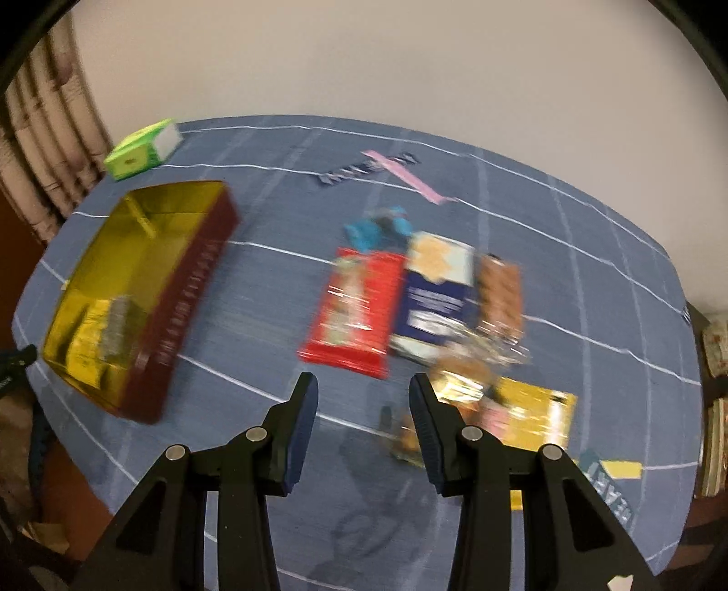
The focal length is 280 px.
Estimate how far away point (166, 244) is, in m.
0.258
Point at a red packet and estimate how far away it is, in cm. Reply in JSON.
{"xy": [357, 348], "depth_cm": 19.4}
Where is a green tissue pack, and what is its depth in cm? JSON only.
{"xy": [153, 150], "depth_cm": 31.9}
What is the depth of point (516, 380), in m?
0.198
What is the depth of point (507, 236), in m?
0.271
